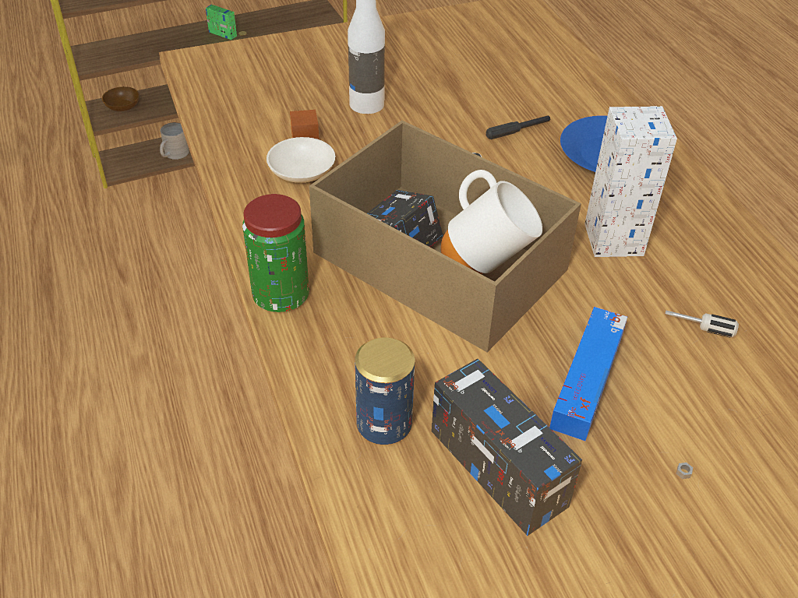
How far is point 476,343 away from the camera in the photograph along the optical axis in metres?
1.173

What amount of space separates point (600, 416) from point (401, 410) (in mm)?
253

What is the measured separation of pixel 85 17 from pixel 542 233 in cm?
277.1

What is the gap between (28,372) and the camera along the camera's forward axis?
2.220m

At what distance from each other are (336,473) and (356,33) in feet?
2.448

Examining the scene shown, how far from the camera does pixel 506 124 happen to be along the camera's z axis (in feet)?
4.915

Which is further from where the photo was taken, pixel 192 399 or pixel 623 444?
pixel 192 399

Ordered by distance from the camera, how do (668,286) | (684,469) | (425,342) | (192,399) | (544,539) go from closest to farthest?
(544,539), (684,469), (425,342), (668,286), (192,399)

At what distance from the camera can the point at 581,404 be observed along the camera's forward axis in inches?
41.93

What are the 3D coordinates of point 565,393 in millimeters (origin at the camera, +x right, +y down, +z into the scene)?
(197, 112, 1076)

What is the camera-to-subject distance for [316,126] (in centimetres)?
145.2

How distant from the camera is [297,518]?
194.8 cm

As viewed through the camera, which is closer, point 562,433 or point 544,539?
point 544,539

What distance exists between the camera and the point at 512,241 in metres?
1.115

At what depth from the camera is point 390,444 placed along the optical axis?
106.4cm

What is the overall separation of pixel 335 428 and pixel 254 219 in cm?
27.4

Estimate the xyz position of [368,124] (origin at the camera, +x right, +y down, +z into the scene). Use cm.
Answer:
(-5.0, -29.1, 152.3)

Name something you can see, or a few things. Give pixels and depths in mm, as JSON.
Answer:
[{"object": "cube", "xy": [304, 124], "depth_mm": 1448}]
